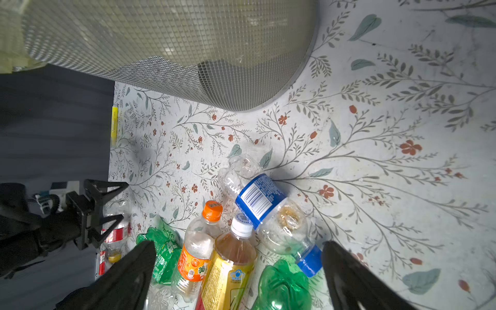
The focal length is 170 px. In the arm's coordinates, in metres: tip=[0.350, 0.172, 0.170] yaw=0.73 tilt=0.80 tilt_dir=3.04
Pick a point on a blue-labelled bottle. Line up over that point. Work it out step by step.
Blue-labelled bottle: pixel (258, 199)
Going straight down, the gripper lands at: (311, 205)
Offset right in the picture ≈ -0.047 m
Offset up in the picture ≈ 0.009 m
Picture right, in the arm's axes = (cos(yaw), sin(yaw)) = (cos(0.73), sin(0.73)) = (0.745, 0.667)
Picture up, in the arm's axes = (-sin(yaw), cos(yaw)) = (-0.667, 0.745)
Move = offset right × picture right + offset up × picture up = -0.047 × (0.745, 0.667) + 0.009 × (-0.667, 0.745) = (-0.041, -0.025) m
New position = tip + move = (0.350, 0.172) + (-0.041, -0.025) = (0.309, 0.147) m
Length of the move = √((-0.041)² + (-0.025)²) = 0.048 m
Lined up already (within 0.02 m)? 0.048 ≥ 0.02, so no
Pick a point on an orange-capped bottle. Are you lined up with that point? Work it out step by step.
Orange-capped bottle: pixel (199, 241)
Going straight down, the gripper lands at: (311, 205)
Offset right in the picture ≈ -0.156 m
Offset up in the picture ≈ -0.062 m
Picture right, in the arm's axes = (cos(yaw), sin(yaw)) = (cos(0.73), sin(0.73)) = (0.745, 0.667)
Picture up, in the arm's axes = (-sin(yaw), cos(yaw)) = (-0.667, 0.745)
Move = offset right × picture right + offset up × picture up = -0.156 × (0.745, 0.667) + (-0.062) × (-0.667, 0.745) = (-0.075, -0.150) m
New position = tip + move = (0.350, 0.172) + (-0.075, -0.150) = (0.275, 0.022) m
Length of the move = √((-0.075)² + (-0.150)²) = 0.168 m
Lined up (within 0.02 m)? 0.168 ≥ 0.02, so no
